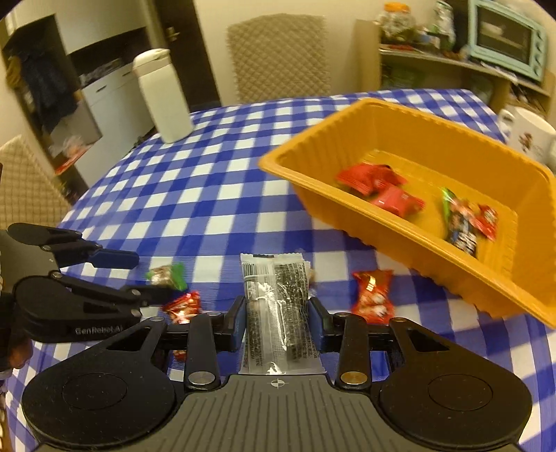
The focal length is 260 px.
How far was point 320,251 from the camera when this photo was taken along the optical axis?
22.8 centimetres

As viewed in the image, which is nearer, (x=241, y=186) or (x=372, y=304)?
(x=372, y=304)

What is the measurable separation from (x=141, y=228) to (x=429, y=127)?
37.6 centimetres

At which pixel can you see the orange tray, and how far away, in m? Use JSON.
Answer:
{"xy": [334, 146], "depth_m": 0.270}

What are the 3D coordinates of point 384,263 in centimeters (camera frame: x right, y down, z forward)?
(9.1, 1.9, 20.8)

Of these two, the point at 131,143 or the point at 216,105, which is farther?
the point at 216,105

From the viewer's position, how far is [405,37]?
27.98 inches

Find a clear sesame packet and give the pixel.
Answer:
(275, 306)

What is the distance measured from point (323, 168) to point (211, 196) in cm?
13.7

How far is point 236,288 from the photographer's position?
217 millimetres

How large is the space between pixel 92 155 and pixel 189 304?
7.191ft

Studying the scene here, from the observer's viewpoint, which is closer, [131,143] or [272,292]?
[272,292]

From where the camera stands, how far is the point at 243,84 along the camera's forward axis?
1011 millimetres

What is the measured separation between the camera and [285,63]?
3.058 feet

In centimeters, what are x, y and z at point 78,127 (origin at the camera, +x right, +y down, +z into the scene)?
(-168.0, -95.7, 155.6)

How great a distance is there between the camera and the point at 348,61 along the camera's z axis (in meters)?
1.009

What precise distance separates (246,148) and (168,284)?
0.240m

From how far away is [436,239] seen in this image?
5.47 inches

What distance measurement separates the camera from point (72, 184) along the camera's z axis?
5.243 feet
